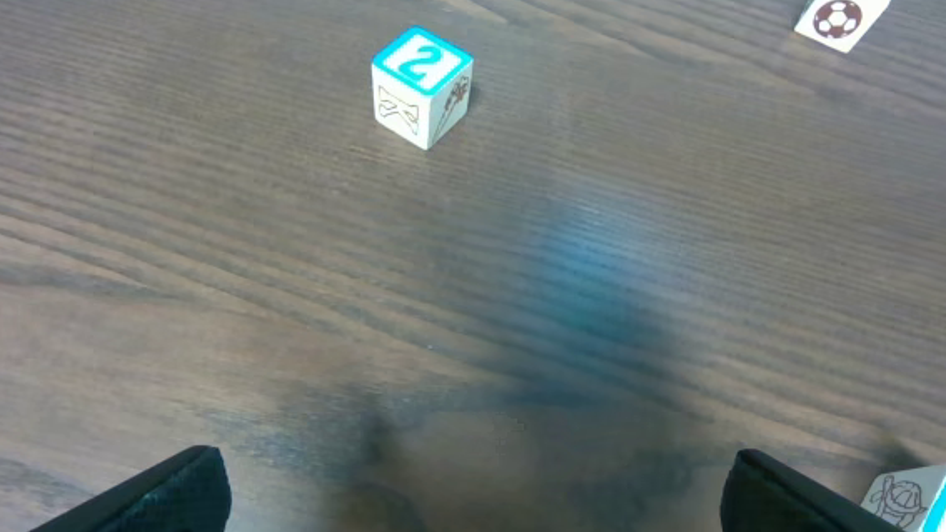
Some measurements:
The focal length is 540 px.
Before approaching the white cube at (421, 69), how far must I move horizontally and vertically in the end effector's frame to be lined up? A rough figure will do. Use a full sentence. The in-plane displacement from the gripper axis to the white cube at (421, 69) amounts to 2 cm left and 6 cm up.
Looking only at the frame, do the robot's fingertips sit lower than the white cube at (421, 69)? Yes.
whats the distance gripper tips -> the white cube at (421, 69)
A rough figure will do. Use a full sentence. The white cube at (421, 69) lies roughly 16 cm from the fingertips.
